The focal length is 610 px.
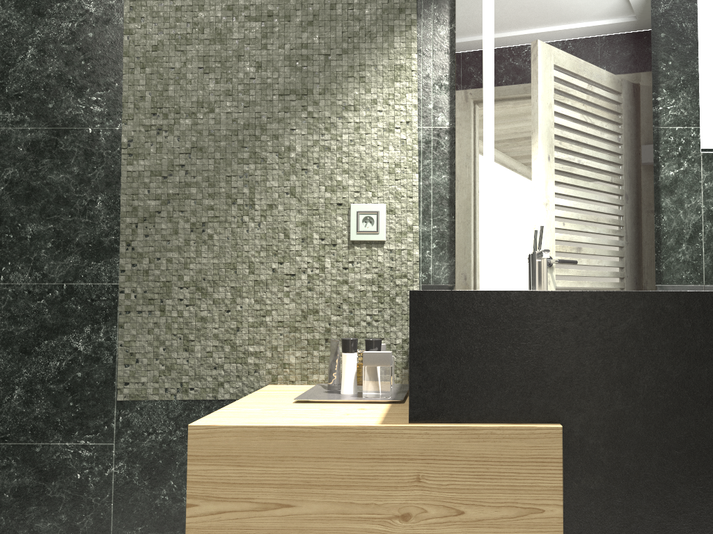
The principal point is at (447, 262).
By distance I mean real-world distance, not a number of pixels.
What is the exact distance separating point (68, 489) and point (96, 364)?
0.43 m

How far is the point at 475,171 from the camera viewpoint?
6.83 ft

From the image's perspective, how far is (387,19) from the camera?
216 cm

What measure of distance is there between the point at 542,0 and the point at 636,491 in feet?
5.27

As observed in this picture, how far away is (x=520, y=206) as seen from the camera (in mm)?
2076

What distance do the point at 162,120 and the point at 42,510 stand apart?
1402 mm

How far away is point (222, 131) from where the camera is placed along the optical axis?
7.02 feet

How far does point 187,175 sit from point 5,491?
1.24m

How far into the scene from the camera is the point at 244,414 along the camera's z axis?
5.19ft

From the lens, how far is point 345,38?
2154 millimetres

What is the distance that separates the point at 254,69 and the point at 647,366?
164 centimetres

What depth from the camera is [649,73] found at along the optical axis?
2.10m

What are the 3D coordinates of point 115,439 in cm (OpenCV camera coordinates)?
(-114, 61, 209)

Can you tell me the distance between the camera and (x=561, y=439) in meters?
1.45

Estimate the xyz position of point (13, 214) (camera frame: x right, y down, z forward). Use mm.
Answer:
(-1520, -168, 2131)

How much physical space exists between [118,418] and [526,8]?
2.00 metres

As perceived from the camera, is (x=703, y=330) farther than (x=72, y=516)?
No

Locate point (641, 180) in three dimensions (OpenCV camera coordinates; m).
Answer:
(0.66, -0.28, 2.08)

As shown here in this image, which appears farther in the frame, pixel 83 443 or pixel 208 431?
pixel 83 443

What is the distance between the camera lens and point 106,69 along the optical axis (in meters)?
2.16

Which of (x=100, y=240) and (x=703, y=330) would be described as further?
(x=100, y=240)
